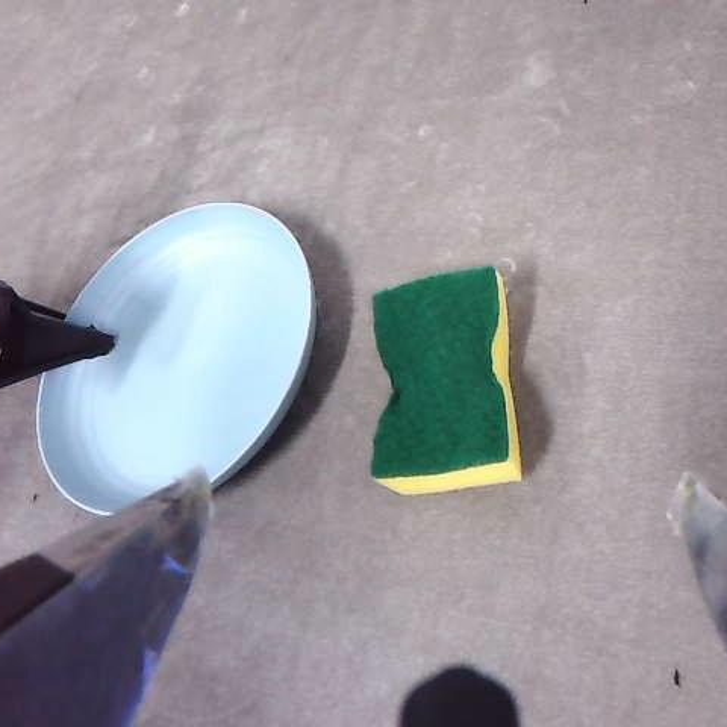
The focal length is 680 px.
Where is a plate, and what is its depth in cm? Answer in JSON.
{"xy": [205, 302], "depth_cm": 43.2}
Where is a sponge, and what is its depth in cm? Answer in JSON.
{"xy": [447, 423], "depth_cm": 30.4}
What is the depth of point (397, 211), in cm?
40.6
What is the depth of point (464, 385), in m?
0.308
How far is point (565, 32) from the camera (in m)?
0.407
